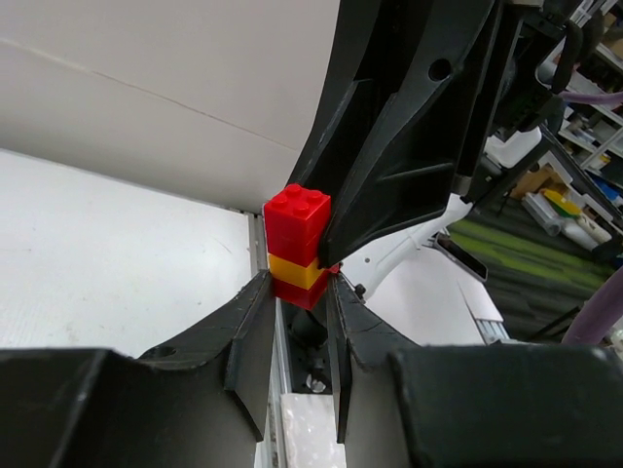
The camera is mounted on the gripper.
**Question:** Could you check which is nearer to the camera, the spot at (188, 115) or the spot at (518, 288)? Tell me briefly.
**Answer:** The spot at (188, 115) is closer to the camera.

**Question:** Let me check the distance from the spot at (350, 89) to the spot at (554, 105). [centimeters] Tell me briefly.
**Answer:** About 17.9 cm, straight-line.

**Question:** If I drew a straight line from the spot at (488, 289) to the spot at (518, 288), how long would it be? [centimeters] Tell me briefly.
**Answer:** Close to 42.4 cm.

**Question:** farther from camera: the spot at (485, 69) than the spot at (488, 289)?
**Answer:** no

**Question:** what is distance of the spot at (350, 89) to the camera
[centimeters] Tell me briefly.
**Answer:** The camera is 14.7 cm from the spot at (350, 89).

